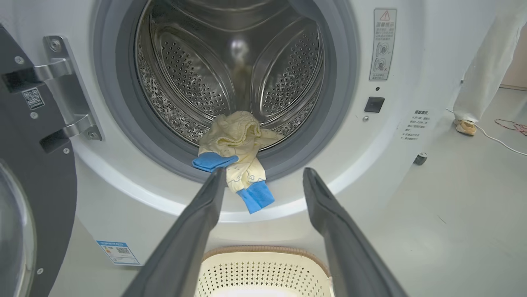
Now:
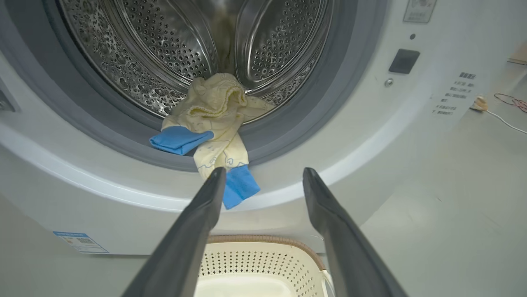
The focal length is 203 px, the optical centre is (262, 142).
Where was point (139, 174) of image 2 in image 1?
[180, 189]
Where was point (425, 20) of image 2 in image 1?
[384, 78]
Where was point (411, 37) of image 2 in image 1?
[377, 89]
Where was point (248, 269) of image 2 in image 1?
[263, 282]
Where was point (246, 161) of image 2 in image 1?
[264, 178]
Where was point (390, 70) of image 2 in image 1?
[365, 110]
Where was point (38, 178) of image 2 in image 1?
[104, 191]
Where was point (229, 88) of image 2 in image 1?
[248, 123]
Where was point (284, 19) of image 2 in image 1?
[289, 67]
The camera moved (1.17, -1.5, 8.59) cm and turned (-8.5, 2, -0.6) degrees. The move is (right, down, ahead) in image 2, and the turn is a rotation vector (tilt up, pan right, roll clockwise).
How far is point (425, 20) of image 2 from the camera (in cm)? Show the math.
Match in image 1: (384, 78)
Lens distortion: too large to triangulate
Depth by eye ~ 16.7 cm
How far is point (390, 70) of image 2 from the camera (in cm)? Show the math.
Match in image 1: (365, 110)
Lens distortion: small
Corrected for the turn = (365, 110) rotated by (8.5, -2, 0.6) degrees = (360, 80)
Parallax in x = 360 - 390 = -30 px
Pixels from centre = 360 - 262 = 98 px
Depth = (focal length * move right - pixels from centre * move ahead) / parallax = (203 * 1.17 - 98 * 8.59) / (-30) = (237.51 - 841.82) / (-30) = -604.31 / (-30) = 20.1 cm
